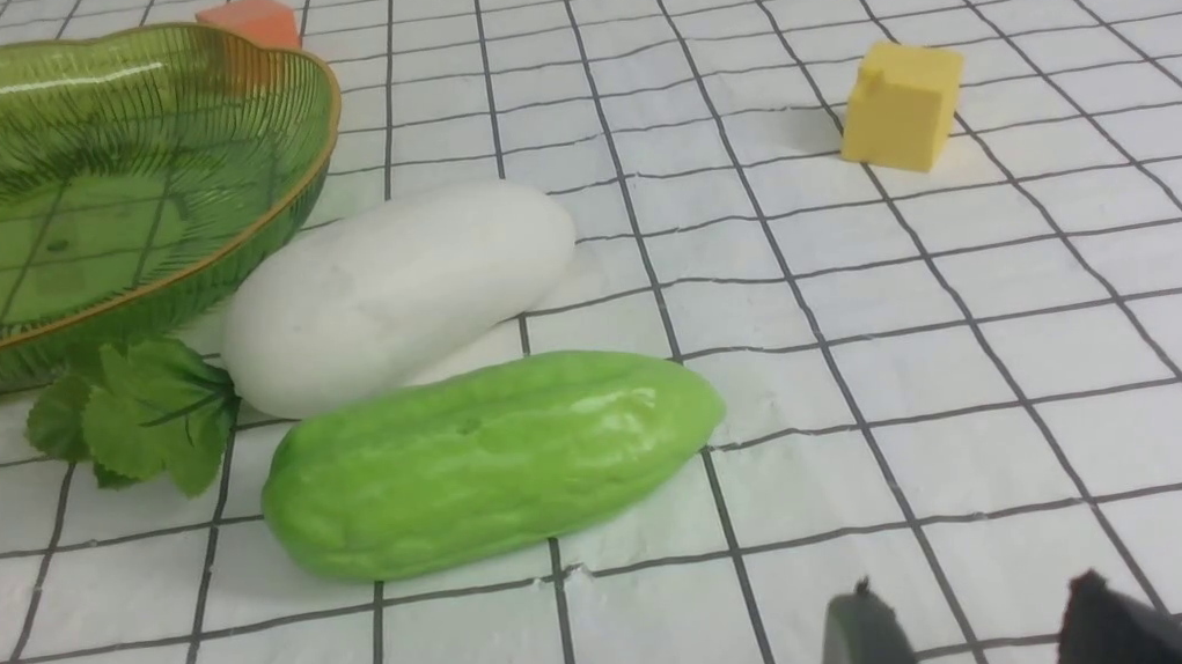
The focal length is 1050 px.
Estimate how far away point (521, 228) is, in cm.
34.5
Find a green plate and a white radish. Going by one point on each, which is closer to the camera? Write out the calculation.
Green plate: pixel (34, 214), depth ≈ 44.8 cm
White radish: pixel (394, 288), depth ≈ 31.7 cm
Compare the depths: 31.7 < 44.8
Closer: white radish
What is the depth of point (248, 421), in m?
0.340
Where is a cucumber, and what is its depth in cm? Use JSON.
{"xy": [498, 457], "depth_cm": 26.1}
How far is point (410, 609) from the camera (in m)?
0.280
